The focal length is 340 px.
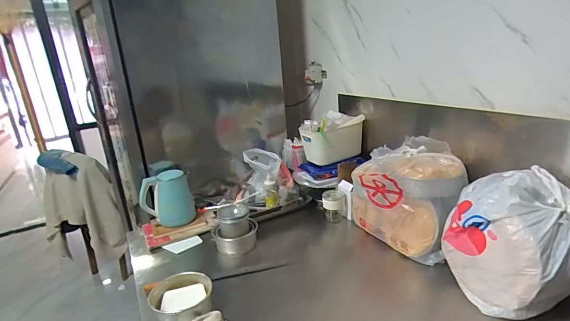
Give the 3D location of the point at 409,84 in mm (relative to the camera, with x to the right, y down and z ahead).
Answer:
(435, -264, 1187)

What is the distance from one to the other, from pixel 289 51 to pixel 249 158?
64.8 centimetres

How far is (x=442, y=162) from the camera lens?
102.2 cm

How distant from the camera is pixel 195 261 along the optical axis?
1.312m

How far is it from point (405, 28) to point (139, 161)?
1.117 meters

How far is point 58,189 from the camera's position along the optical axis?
1.954 meters

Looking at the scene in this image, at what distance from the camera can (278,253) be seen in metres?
1.376

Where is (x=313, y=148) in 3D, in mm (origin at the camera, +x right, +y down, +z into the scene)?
(119, -49, 1411)

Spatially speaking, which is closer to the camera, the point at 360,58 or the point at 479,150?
the point at 479,150

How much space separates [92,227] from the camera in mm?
2043

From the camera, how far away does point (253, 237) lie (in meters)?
1.207

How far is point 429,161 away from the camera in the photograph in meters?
1.020

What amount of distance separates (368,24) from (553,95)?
679mm

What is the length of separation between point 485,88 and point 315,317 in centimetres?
78.7

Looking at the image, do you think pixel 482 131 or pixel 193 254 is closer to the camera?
pixel 482 131

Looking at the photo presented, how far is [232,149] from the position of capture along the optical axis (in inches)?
64.81

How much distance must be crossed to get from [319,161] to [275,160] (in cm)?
21.7

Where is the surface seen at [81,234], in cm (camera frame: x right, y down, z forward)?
(-130.8, 47.4, 218.8)

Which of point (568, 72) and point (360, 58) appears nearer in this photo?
point (568, 72)

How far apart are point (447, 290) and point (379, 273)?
21.6 cm

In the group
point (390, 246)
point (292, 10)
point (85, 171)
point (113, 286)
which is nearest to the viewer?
point (390, 246)

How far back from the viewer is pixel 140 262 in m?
1.199

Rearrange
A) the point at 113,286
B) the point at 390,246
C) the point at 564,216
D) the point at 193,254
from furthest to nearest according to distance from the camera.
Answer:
the point at 113,286 > the point at 193,254 > the point at 390,246 > the point at 564,216
